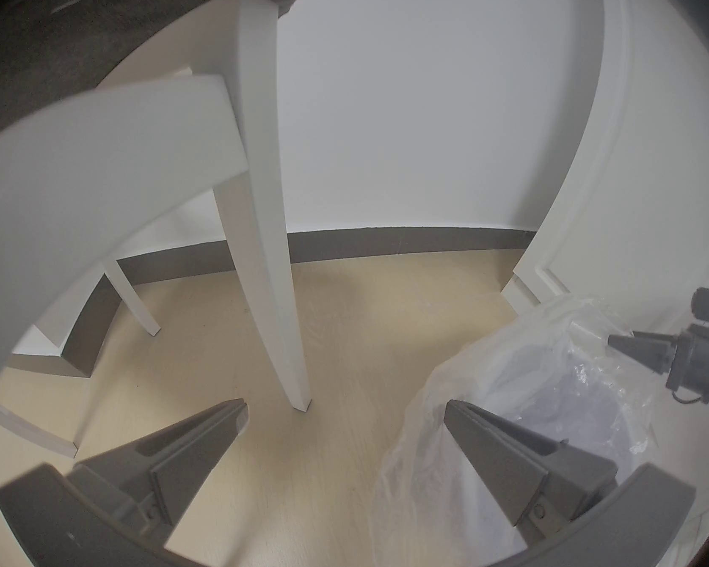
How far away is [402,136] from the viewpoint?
41.9 cm

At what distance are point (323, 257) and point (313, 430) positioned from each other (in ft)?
1.370

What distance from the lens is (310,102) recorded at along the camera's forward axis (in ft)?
1.090

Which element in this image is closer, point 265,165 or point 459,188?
point 265,165

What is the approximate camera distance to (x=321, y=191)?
46.4cm

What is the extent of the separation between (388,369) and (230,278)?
43.3cm

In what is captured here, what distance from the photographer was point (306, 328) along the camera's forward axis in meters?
0.429

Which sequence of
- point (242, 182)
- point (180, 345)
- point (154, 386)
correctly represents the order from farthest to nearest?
point (180, 345) → point (154, 386) → point (242, 182)

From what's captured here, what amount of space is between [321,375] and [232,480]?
8.88 inches

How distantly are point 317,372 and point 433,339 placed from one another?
0.250 meters

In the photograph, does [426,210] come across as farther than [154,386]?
Yes

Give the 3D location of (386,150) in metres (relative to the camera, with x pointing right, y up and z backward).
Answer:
(0.072, 0.291, -0.434)

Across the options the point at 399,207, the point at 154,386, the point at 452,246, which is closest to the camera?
the point at 154,386

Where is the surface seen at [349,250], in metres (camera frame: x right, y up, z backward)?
(-0.013, 0.090, -0.591)

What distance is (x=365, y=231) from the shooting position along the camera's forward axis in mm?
564

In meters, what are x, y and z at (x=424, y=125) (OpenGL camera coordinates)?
(0.155, 0.346, -0.410)

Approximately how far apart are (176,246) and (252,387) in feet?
1.281

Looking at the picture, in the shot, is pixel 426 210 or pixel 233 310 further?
pixel 426 210

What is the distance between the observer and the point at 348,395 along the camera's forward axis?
340 millimetres

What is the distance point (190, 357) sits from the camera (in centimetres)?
34.3

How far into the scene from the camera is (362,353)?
1.325ft

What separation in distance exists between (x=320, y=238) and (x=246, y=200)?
0.463m

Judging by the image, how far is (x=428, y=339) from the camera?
0.442 meters
